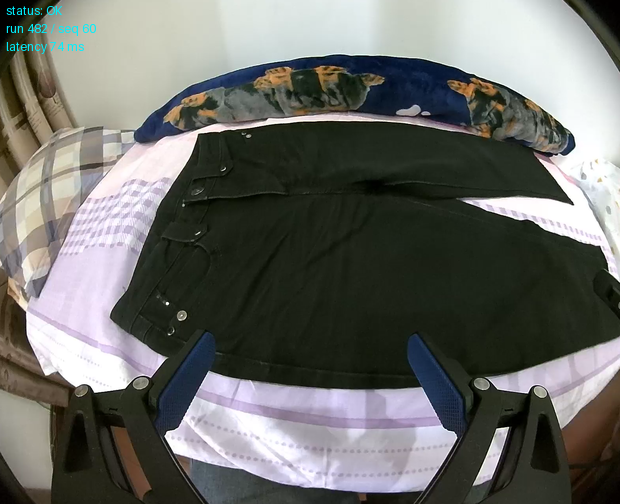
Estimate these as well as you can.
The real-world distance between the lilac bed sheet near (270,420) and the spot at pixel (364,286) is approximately 5 inches.
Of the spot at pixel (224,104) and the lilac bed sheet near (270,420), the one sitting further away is the spot at pixel (224,104).
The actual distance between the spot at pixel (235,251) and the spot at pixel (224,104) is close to 13 inches.
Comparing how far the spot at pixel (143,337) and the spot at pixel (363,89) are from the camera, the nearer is the spot at pixel (143,337).
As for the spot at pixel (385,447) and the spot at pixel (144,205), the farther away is the spot at pixel (144,205).
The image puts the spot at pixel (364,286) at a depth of 8 inches.
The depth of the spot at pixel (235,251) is 9 inches.
